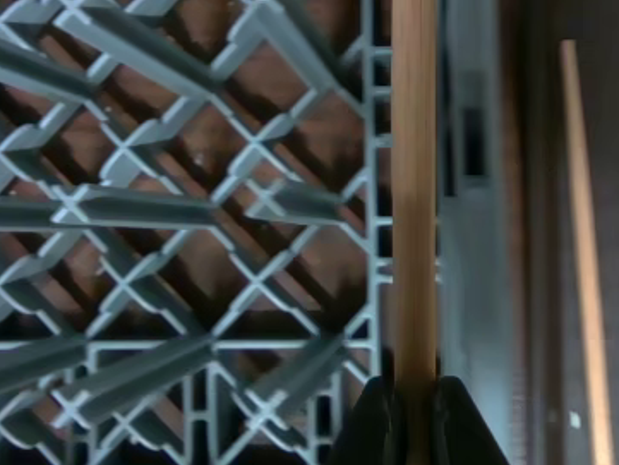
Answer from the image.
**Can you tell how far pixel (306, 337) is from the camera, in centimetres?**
22.1 cm

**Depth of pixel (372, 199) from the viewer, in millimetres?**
213 mm

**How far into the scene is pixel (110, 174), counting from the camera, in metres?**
0.235 m

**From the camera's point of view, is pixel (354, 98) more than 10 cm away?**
Yes

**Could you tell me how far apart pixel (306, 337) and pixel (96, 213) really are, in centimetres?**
9.4 cm

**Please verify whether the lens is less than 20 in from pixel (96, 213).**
Yes

